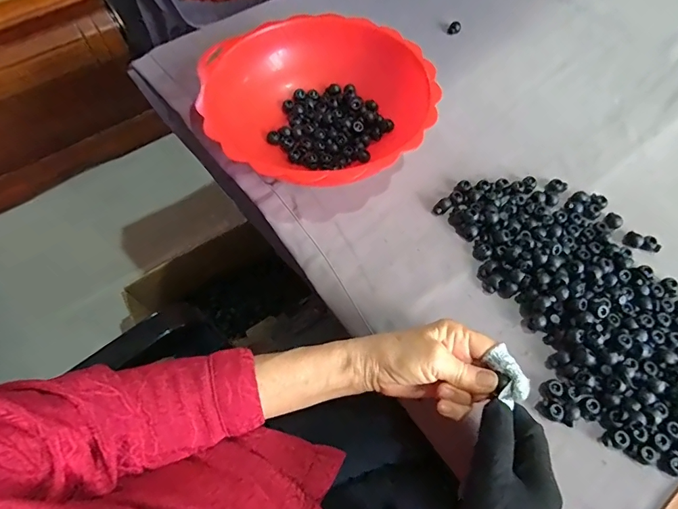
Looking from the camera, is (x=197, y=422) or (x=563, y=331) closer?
(x=197, y=422)

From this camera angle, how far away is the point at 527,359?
15.15 inches

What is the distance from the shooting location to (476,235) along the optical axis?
43.8cm

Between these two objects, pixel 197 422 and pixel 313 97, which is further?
pixel 313 97

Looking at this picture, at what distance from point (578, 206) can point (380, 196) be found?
214 millimetres

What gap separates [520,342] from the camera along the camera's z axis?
0.393 metres

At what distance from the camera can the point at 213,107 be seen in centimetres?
47.2

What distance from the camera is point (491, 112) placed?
53.9cm

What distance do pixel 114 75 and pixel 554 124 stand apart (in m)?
1.005

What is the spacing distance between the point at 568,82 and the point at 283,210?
0.417m

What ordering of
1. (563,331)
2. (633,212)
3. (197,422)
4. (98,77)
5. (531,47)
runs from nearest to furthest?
1. (197,422)
2. (563,331)
3. (633,212)
4. (531,47)
5. (98,77)

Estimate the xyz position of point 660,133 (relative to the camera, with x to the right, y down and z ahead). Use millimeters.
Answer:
(396, -149, 514)

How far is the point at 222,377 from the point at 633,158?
1.654 feet

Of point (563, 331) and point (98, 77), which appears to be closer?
point (563, 331)

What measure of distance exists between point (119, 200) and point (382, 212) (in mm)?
1071

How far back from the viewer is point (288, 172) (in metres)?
0.411

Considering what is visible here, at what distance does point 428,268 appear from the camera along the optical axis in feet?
1.414

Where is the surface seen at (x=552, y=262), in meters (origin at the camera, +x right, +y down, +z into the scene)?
(0.207, 0.008, 0.409)

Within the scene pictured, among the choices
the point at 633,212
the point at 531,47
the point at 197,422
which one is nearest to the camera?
the point at 197,422

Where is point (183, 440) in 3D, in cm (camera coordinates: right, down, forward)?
(-11.6, 14.0, 33.3)

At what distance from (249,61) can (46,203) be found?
99.8cm

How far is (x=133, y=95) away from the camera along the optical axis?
115.5 centimetres

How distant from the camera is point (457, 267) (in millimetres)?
429
